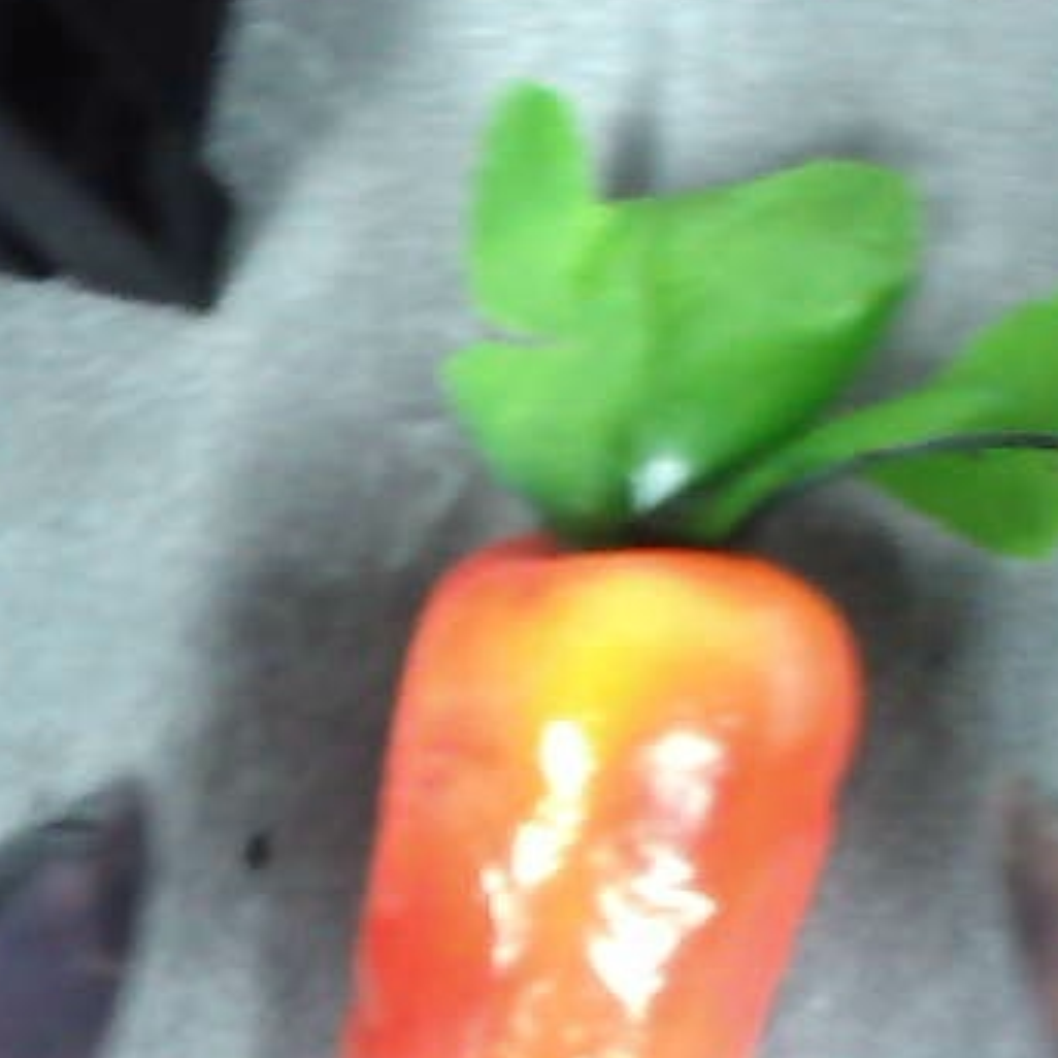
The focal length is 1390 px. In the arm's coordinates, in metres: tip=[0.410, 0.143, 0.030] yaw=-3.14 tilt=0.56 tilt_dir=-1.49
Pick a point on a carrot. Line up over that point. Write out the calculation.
Carrot: pixel (629, 709)
Where the gripper would land: (580, 812)
Gap right in the picture ~ 0.004 m
Gap up in the picture ~ 0.008 m
Picture right, in the arm's axes = (cos(yaw), sin(yaw)) = (cos(-3.14), sin(-3.14)) = (-1.000, -0.002)
Picture up, in the arm's axes = (-sin(yaw), cos(yaw)) = (0.002, -1.000)
Move = gap right * picture right + gap up * picture up = 0.004 * (-1.000, -0.002) + 0.008 * (0.002, -1.000) = (-0.004, -0.008) m
New position = tip + move = (0.410, 0.143) + (-0.004, -0.008) = (0.406, 0.135) m
Length of the move = sqrt((-0.004)**2 + (-0.008)**2) = 0.009 m
Already lined up (within 0.02 m)? 0.009 < 0.02, so yes
